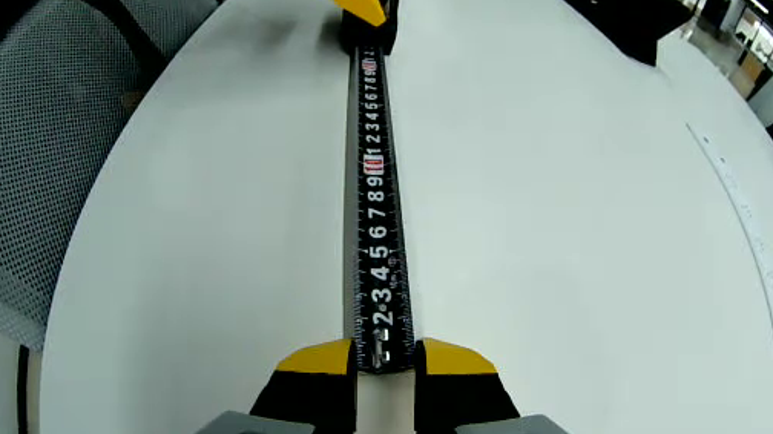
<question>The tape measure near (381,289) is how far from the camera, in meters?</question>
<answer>0.120 m</answer>
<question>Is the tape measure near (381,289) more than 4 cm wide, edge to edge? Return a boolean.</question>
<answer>false</answer>
